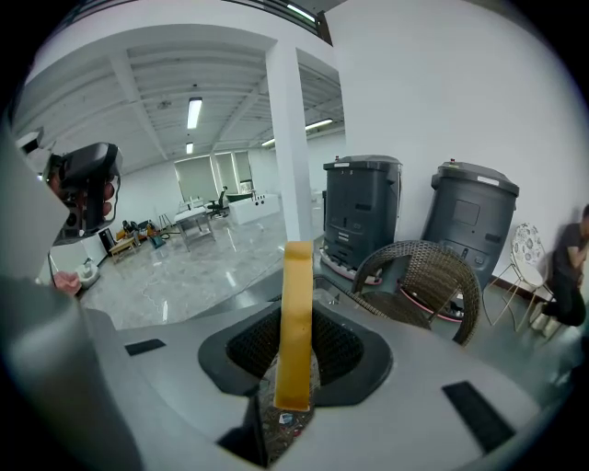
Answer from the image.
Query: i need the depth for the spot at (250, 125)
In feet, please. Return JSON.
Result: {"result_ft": 10.8}
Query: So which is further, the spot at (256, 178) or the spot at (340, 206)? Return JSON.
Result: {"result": "spot at (256, 178)"}
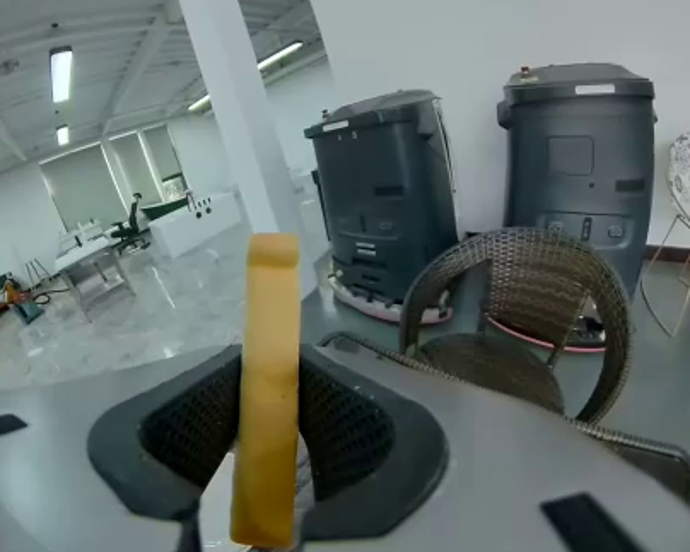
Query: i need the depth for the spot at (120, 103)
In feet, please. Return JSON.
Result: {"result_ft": 7.6}
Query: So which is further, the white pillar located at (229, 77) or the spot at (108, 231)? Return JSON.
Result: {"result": "spot at (108, 231)"}
